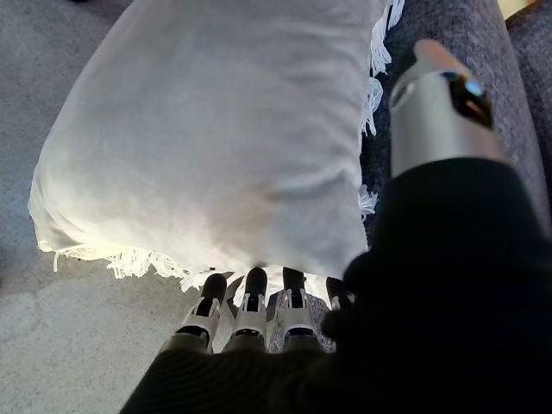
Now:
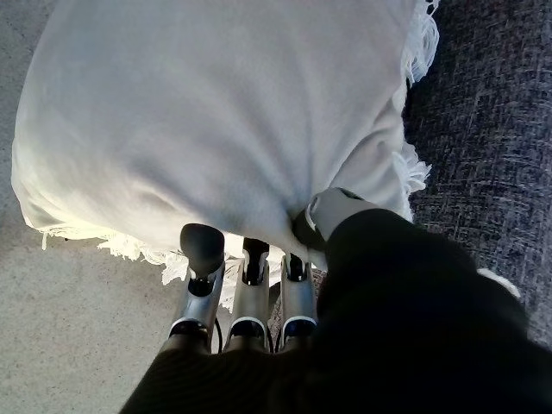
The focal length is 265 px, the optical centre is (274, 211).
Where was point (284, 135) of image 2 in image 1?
[281, 156]
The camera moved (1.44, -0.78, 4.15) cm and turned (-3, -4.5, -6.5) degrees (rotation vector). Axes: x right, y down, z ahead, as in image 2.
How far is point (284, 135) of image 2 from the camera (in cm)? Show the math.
Same point in image 1: (281, 156)
Lens distortion: small
Corrected for the turn = (281, 156) rotated by (3, 4.5, 6.5) degrees = (309, 143)
Disparity in x = 309 - 284 = 25 px
Pixels from centre = 309 - 274 = 35 px
Depth = (focal length * move right - pixels from centre * move ahead) / disparity = (265 * 1.44 - 35 * 4.15) / 25 = (381.6 - 145.25) / 25 = 236.35 / 25 = 9.5 cm
